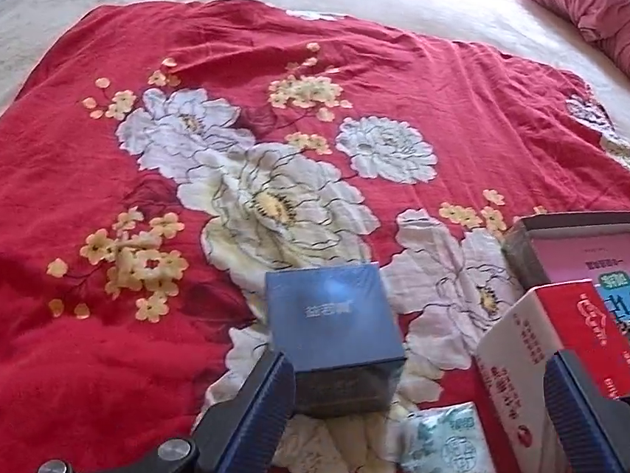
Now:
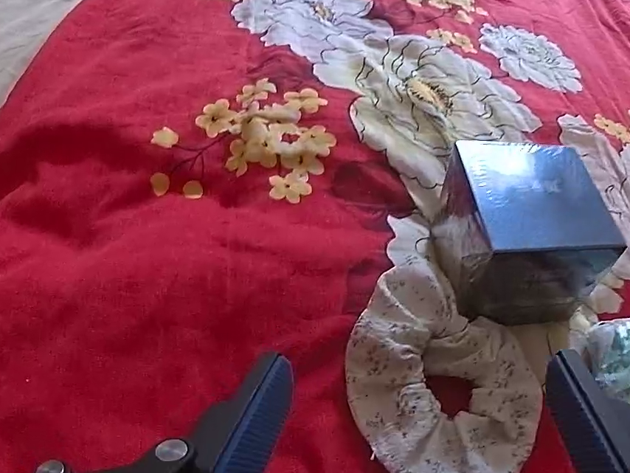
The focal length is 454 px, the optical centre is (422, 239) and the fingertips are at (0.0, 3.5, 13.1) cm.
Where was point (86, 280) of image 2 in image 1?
[8, 389]
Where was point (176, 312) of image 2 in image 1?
[70, 414]
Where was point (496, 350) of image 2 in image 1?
[301, 445]
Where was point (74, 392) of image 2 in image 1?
out of view
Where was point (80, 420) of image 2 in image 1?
out of view
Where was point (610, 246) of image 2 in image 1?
[390, 360]
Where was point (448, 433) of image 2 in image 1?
out of view
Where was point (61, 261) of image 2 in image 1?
out of view
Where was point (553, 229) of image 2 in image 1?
[339, 349]
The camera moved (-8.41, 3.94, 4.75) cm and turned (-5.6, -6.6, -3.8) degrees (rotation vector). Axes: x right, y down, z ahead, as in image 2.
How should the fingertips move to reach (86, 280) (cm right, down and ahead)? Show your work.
In image 1: (8, 389)
Lens distortion: too large to triangulate
Estimated depth: about 17.3 cm
Right of the camera: about -16.1 cm
Down from the camera: about 1.9 cm
Offset = (right, down, depth) - fingertips = (-16.1, 1.9, 17.3) - (0.0, 3.5, 13.1) = (-16.1, -1.6, 4.2) cm
If I closed now, would that point be between the fingertips? no
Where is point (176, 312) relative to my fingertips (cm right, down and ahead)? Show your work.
In image 1: (70, 414)
Lens distortion: too large to triangulate
Estimated depth: about 18.7 cm
Right of the camera: about -11.4 cm
Down from the camera: about 3.4 cm
Offset = (right, down, depth) - fingertips = (-11.4, 3.4, 18.7) - (0.0, 3.5, 13.1) = (-11.4, -0.1, 5.6) cm
If I closed now, would that point be between the fingertips? no
